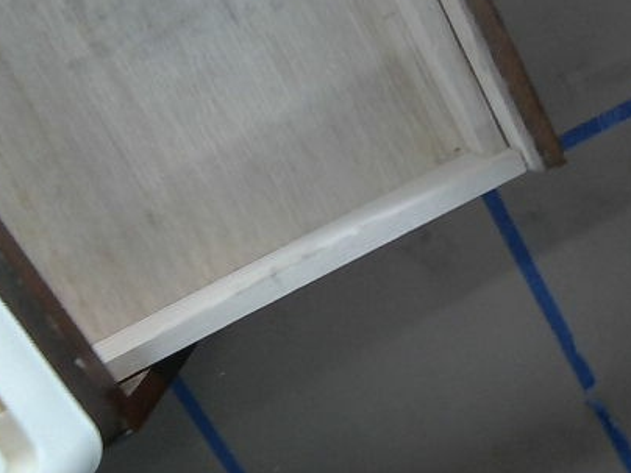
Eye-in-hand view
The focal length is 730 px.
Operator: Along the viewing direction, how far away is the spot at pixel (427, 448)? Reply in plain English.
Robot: I'd say 478 mm.
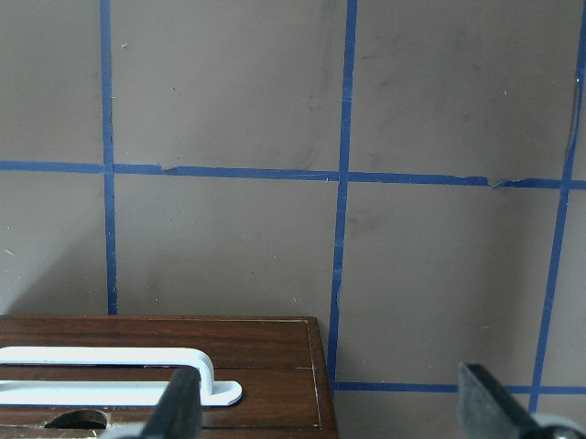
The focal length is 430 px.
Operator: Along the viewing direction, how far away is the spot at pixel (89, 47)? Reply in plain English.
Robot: I'd say 419 mm.
